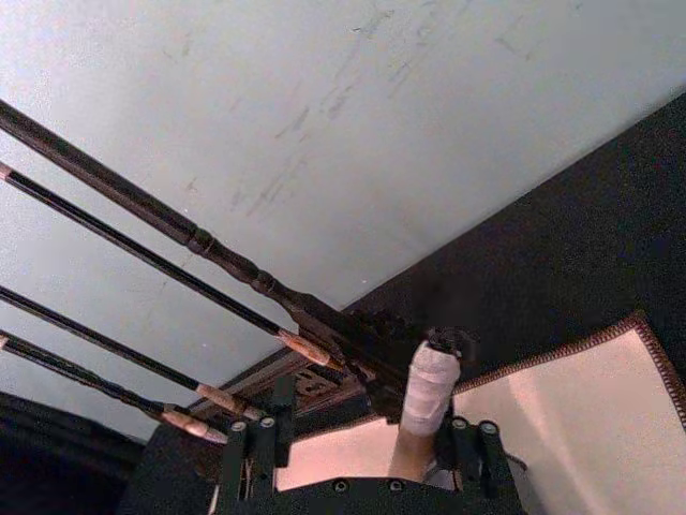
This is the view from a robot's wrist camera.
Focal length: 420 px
farther from viewpoint the spot at pixel (397, 16) vs the spot at pixel (218, 126) - the spot at pixel (218, 126)
the spot at pixel (240, 407) ↔ the spot at pixel (308, 237) distance - 17.8cm
closer one (the spot at pixel (308, 237), the spot at pixel (560, 44)) - the spot at pixel (560, 44)
farther from lens, the spot at pixel (240, 407) or the spot at pixel (667, 481) - the spot at pixel (240, 407)
